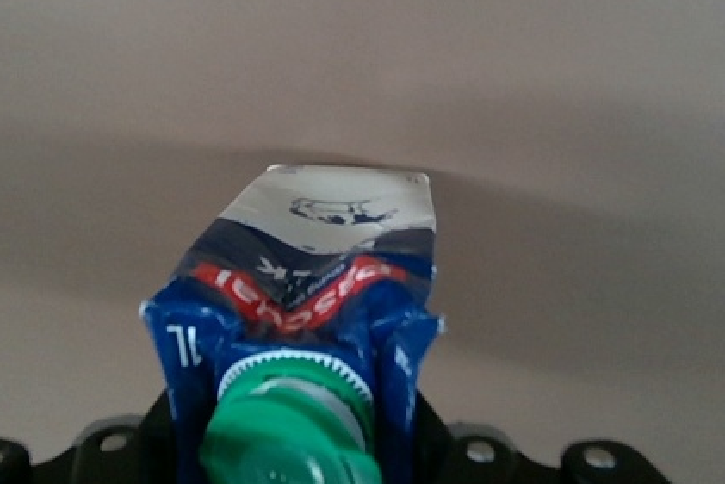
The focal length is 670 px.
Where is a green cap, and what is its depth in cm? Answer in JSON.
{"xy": [285, 452], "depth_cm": 11.5}
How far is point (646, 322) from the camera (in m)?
0.351
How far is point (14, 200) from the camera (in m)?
0.352
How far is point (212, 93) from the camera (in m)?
0.331
